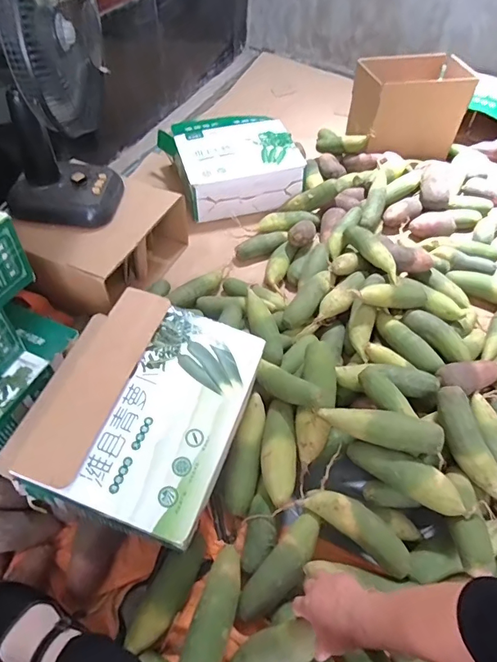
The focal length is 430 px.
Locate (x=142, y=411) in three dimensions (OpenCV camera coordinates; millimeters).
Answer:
(-165, 125, 665)

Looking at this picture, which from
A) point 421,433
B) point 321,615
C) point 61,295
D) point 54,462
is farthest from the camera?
point 61,295

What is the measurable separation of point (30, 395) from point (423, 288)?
88.2 centimetres

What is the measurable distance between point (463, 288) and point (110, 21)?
4.316 ft

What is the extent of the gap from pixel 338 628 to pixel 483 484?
0.42m

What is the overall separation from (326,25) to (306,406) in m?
1.97

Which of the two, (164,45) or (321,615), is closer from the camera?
(321,615)

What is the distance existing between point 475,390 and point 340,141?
1.04 m

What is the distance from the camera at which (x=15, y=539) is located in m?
0.70

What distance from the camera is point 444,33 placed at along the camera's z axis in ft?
5.92

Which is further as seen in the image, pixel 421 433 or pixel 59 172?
pixel 59 172

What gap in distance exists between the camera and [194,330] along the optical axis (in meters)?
0.75

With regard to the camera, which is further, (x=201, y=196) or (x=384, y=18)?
(x=384, y=18)

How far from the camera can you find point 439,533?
2.539ft

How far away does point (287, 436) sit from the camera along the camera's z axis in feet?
2.58

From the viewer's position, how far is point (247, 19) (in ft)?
6.78

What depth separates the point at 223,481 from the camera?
2.643 feet

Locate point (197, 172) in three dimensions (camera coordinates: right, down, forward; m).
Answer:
(-0.151, -0.463, 1.250)

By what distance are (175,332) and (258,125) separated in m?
0.97

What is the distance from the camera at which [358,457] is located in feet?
2.48

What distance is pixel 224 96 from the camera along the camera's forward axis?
6.391ft

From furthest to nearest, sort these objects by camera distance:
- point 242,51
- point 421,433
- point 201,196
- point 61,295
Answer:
1. point 242,51
2. point 201,196
3. point 61,295
4. point 421,433

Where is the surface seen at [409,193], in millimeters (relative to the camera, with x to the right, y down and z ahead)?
(523, -447, 1387)
